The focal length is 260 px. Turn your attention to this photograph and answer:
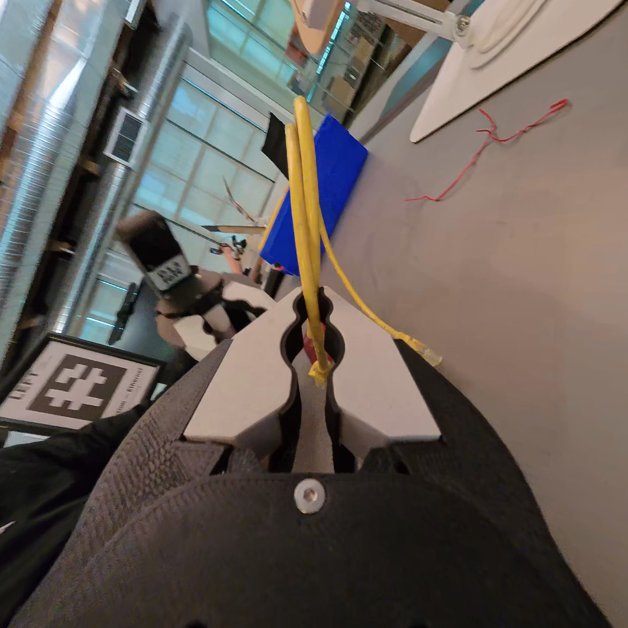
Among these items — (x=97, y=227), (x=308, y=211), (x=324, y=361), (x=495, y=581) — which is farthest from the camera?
(x=97, y=227)

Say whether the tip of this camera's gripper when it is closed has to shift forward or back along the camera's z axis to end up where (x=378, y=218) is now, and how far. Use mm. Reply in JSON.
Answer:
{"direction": "forward", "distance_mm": 206}

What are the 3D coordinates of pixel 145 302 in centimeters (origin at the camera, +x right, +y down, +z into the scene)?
(-232.2, -16.0, 363.6)

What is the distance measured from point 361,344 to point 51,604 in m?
0.084

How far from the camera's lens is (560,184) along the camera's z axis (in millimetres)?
150

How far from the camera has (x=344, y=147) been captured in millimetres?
499

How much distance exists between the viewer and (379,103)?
1.954 feet

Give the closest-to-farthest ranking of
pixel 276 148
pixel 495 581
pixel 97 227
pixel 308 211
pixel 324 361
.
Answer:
pixel 495 581, pixel 308 211, pixel 324 361, pixel 276 148, pixel 97 227

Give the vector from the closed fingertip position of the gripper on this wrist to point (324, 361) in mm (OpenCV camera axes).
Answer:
(6, 43, 3)

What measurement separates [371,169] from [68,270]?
16.698ft

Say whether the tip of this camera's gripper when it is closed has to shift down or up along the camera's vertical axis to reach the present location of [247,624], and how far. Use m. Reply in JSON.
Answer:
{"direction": "down", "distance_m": 0.058}

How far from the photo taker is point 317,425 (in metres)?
0.288

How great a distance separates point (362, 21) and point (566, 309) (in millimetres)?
6357

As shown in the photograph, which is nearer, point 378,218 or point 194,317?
point 194,317

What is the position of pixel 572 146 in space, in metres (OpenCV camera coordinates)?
(0.150, -0.097, 0.153)

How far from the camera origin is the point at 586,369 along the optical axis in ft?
0.361

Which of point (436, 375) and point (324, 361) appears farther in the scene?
point (324, 361)

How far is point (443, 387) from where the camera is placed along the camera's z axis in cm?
7.6

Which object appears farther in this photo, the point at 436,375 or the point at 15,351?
the point at 15,351

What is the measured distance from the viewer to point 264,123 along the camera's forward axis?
4813mm

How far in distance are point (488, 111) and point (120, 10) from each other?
4.220m

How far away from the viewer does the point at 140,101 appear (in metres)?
3.704

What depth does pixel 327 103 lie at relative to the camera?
466.0cm

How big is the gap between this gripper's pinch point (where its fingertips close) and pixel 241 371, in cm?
8.2

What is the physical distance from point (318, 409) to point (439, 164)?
29.3cm

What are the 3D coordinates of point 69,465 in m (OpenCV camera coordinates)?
(-0.350, 0.217, 0.377)

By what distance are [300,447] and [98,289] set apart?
581.5 cm
